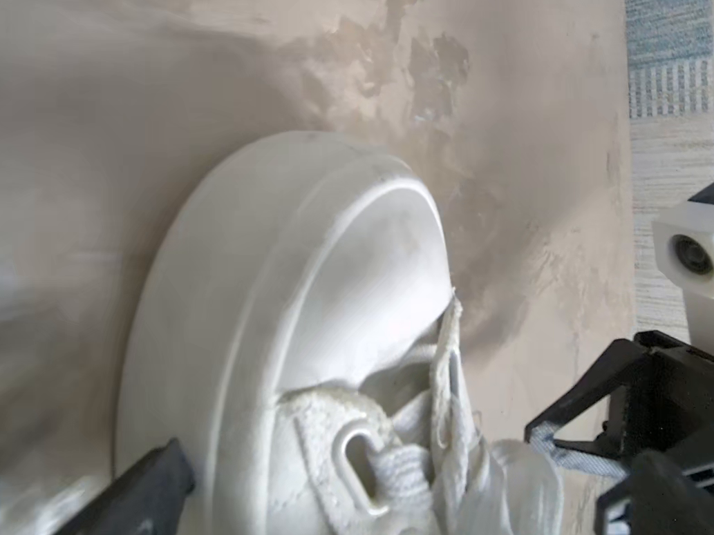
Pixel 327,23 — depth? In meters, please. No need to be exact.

Roughly 0.16 meters.

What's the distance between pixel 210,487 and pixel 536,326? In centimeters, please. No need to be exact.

29 centimeters

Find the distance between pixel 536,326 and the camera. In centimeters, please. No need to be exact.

Around 34 centimeters.

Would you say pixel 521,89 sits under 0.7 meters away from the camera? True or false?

True

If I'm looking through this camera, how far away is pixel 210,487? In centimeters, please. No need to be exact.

10 centimeters, roughly.

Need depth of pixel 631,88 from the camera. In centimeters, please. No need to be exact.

63 centimeters or so.

